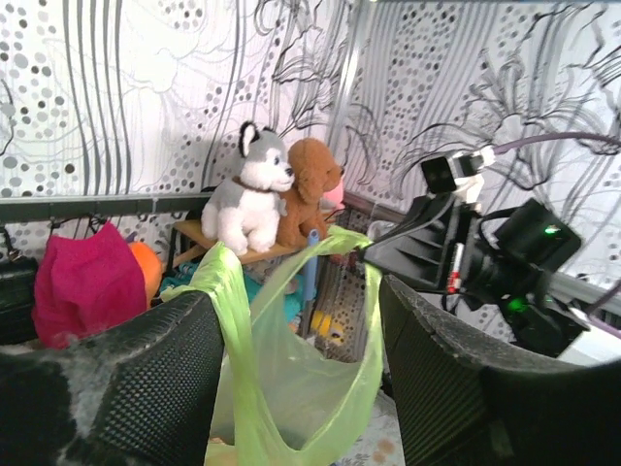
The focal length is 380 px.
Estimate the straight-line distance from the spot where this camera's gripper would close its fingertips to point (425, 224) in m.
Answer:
0.196

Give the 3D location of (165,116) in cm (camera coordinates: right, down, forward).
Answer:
(-27.9, -23.9, 73.2)

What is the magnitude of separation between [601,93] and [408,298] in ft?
2.646

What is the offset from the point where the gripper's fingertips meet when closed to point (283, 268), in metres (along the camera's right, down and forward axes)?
(-0.018, 0.007, 0.149)

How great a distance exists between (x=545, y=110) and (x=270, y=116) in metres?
0.592

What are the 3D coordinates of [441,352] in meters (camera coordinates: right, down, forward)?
(0.028, 0.024, 0.081)

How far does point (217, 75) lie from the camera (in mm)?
776

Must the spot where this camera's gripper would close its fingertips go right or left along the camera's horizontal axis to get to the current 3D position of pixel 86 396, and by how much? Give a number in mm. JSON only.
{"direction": "left", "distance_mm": 31}

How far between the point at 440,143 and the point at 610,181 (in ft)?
1.124

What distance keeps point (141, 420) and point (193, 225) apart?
752 millimetres

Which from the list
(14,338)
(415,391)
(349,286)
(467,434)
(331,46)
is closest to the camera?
(467,434)

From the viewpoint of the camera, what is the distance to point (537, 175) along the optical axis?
76.5 cm

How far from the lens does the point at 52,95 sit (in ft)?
1.916

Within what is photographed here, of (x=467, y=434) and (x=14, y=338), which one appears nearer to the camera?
(x=467, y=434)

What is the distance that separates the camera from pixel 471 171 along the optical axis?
1.074ft

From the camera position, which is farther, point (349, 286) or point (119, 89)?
point (349, 286)

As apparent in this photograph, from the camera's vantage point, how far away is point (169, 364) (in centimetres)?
8.3

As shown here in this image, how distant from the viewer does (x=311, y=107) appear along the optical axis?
39.68 inches

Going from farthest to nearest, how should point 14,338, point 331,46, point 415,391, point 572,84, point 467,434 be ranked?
point 331,46 → point 572,84 → point 14,338 → point 415,391 → point 467,434

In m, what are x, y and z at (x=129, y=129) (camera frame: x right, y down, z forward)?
(-0.330, -0.203, 0.692)

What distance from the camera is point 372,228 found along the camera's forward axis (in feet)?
2.898

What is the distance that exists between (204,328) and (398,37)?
39.80 inches

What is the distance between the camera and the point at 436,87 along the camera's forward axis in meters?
0.885

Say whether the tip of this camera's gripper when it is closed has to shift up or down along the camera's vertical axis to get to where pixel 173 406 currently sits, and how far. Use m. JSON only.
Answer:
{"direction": "down", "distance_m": 0.023}

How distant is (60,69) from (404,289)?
676 mm

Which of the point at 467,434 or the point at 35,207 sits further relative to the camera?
the point at 35,207

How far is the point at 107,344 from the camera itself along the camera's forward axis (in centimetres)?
7.4
